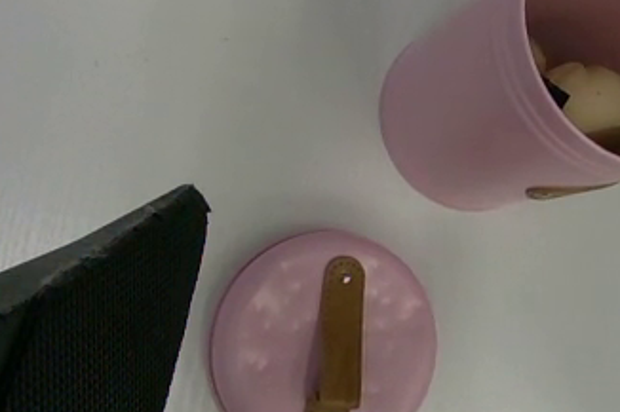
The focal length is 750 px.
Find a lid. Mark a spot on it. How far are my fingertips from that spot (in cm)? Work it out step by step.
Where the fingertips would meet: pixel (414, 199), depth ≈ 14.9 cm
Lid: pixel (322, 348), depth ≈ 33.6 cm
Ahead = object depth - fingertip depth = 33.6 - 14.9 = 18.7 cm
Right of the fingertips ≈ -4.4 cm
Down from the fingertips ≈ 9.1 cm
Total distance = √(ahead² + right² + down²) = √(18.7² + (-4.4)² + 9.1²) = 21.3 cm
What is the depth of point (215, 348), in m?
0.331
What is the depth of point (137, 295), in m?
0.114
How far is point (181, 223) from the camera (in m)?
0.135
